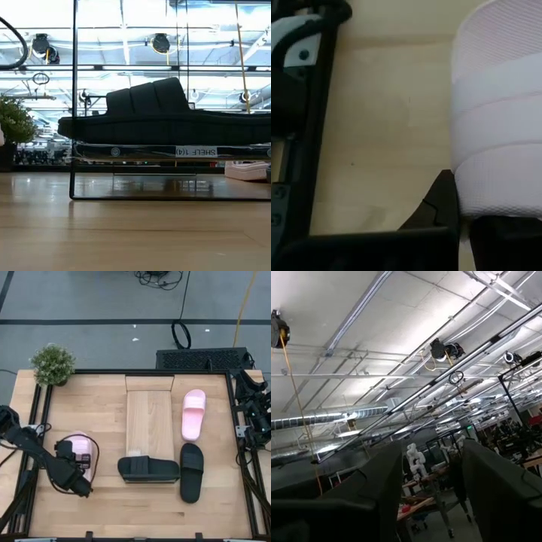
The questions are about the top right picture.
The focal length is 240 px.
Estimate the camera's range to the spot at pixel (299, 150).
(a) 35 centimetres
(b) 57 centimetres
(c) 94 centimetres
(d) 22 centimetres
d
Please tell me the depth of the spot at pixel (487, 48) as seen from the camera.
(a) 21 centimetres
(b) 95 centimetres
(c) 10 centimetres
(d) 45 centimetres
c
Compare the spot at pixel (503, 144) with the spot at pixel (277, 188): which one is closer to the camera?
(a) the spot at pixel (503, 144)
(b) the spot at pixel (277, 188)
a
